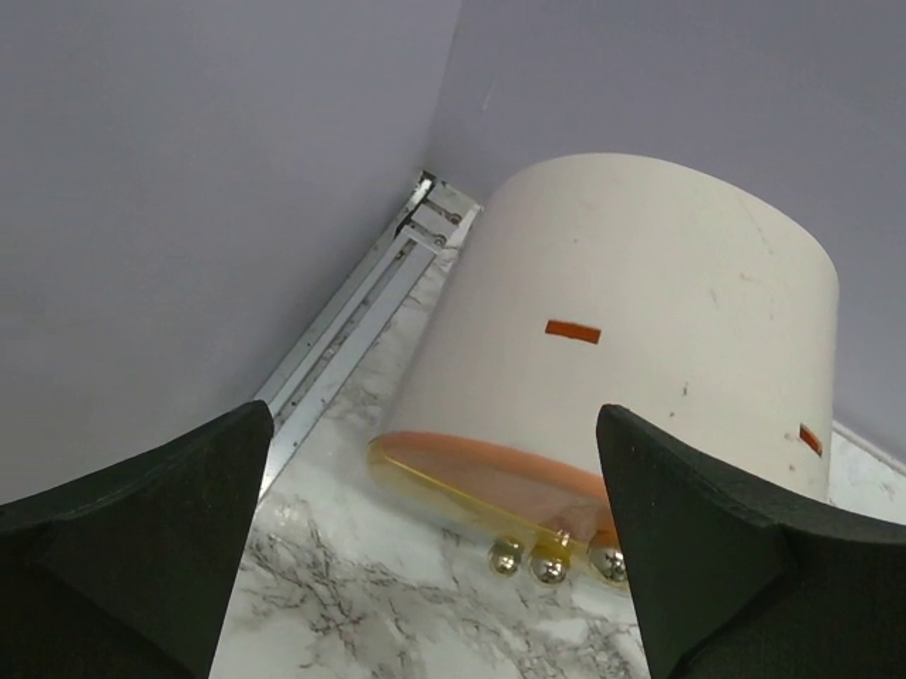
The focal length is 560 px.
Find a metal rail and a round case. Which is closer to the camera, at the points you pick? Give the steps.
Metal rail: at (354, 331), depth ≈ 47.5 cm
Round case: at (637, 326), depth ≈ 22.7 cm
Depths: 22.7 < 47.5
Closer: round case
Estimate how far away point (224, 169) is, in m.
0.238
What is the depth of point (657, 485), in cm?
10.6
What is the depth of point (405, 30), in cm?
33.0
